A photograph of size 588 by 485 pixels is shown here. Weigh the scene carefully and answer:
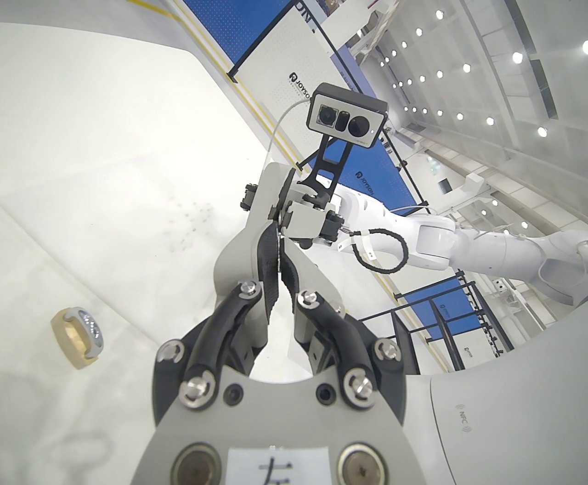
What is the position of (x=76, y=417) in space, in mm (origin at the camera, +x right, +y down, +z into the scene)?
(-160, 132, 149)

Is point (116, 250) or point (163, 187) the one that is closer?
point (116, 250)

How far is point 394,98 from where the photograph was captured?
18.004 feet

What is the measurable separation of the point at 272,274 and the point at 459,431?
0.409 m

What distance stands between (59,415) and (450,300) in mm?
4408

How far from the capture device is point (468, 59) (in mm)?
3593

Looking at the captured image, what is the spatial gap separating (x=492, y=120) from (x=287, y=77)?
4413 mm

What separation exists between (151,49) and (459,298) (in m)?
4.400

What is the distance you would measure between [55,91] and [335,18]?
517.3cm

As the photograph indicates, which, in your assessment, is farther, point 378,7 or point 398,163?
point 378,7

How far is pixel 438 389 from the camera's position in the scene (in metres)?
0.363

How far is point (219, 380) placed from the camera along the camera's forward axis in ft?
0.204

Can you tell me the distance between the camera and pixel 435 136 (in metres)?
5.568

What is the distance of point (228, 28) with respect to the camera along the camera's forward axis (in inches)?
88.32

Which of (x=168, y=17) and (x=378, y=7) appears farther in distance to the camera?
(x=378, y=7)

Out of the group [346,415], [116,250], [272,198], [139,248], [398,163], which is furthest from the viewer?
[398,163]

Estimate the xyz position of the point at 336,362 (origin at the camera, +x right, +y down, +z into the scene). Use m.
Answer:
(0.016, 0.037, 0.068)

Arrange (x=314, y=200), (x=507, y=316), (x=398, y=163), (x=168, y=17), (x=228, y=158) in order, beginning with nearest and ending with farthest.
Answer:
(x=314, y=200), (x=228, y=158), (x=168, y=17), (x=398, y=163), (x=507, y=316)

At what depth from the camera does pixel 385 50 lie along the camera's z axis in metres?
4.941

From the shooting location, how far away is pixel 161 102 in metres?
0.376

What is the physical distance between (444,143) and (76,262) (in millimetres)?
7241

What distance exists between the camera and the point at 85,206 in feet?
0.706

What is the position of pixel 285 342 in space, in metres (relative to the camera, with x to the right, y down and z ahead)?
(0.001, 0.175, 0.385)
